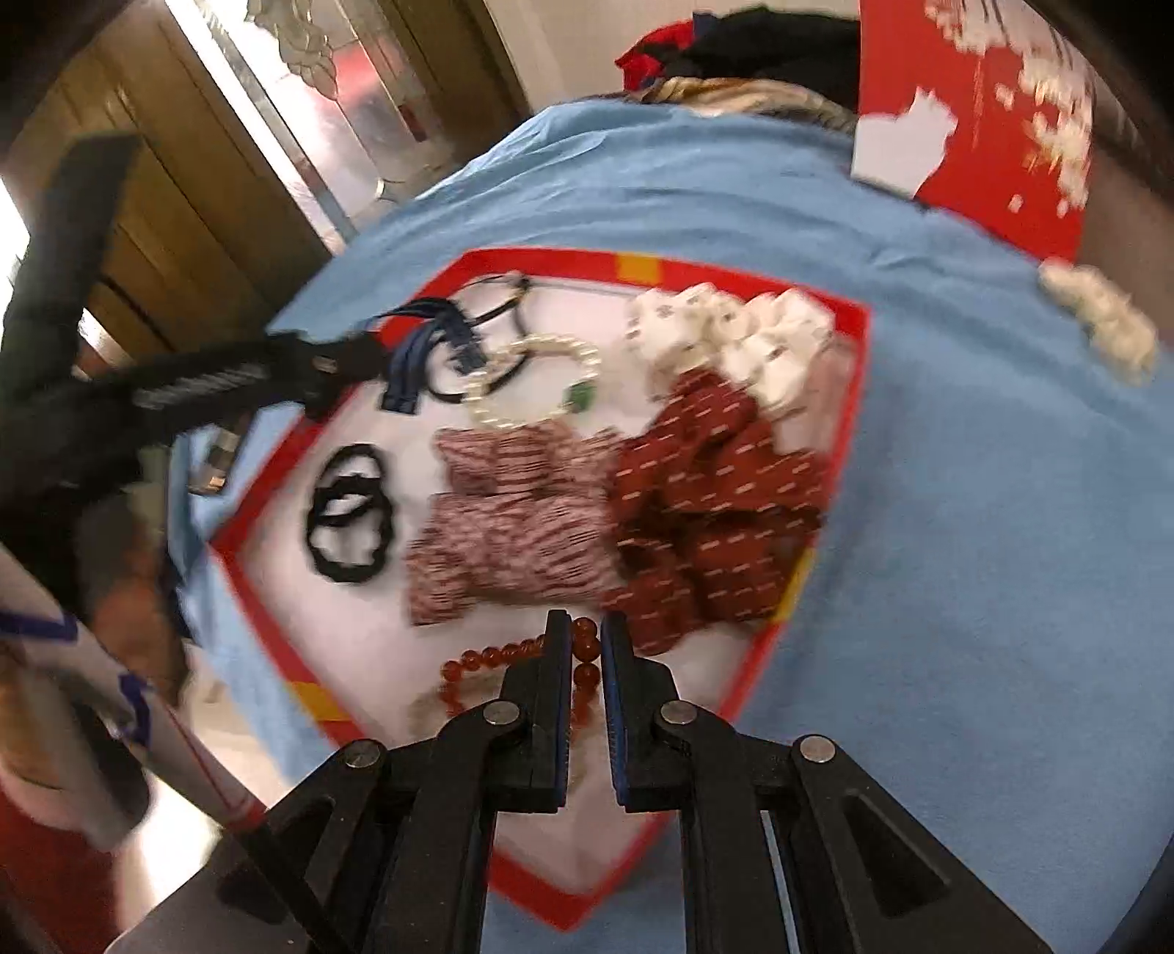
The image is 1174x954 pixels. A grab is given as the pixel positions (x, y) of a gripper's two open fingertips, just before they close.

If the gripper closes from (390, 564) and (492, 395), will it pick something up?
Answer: No

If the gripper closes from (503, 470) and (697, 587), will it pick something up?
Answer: No

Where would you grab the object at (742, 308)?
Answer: [[593, 402], [799, 445]]

